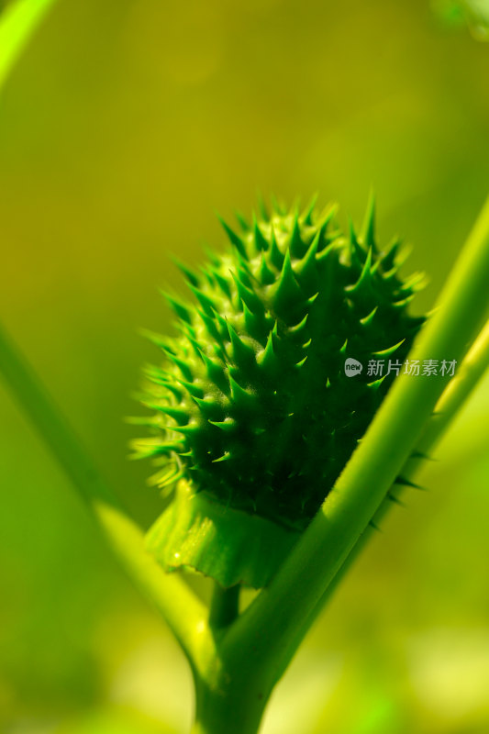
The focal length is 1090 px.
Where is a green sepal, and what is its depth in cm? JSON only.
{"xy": [217, 540], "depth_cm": 12.3}
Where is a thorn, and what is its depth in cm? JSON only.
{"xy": [286, 288], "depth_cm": 12.3}
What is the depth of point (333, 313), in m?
0.12
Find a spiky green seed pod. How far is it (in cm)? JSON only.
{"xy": [270, 386], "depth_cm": 11.9}
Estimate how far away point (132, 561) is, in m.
0.13
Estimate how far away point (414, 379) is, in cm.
10.6
